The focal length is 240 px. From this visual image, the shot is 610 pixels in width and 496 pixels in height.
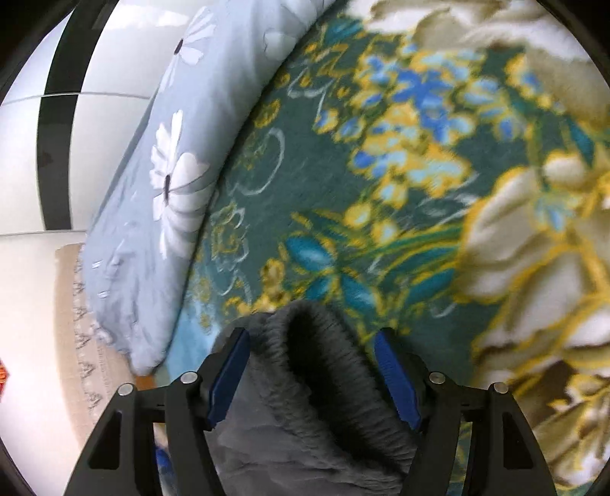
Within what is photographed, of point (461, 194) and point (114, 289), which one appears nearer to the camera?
point (461, 194)

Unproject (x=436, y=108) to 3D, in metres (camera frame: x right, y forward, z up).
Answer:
(0.061, 0.080, 0.075)

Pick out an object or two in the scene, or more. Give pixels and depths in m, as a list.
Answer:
- ribbed waistband (324,366): 0.122 m

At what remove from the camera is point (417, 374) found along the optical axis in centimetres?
7.2

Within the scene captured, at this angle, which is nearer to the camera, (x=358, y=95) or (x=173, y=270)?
(x=358, y=95)

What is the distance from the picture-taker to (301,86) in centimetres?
13.9

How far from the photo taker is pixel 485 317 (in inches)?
2.89

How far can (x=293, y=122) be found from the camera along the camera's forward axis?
146 millimetres

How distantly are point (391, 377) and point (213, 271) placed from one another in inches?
8.52

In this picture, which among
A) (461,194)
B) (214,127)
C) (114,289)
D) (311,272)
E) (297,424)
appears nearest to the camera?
(461,194)

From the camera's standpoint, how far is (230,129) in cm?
17.7

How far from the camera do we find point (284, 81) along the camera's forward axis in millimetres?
151

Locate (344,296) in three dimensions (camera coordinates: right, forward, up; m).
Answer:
(0.020, 0.124, -0.016)

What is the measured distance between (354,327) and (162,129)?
350 mm

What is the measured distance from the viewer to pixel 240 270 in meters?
0.20

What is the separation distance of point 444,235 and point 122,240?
78.7 centimetres

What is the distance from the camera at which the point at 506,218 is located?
0.07 metres

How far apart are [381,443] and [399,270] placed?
92 millimetres
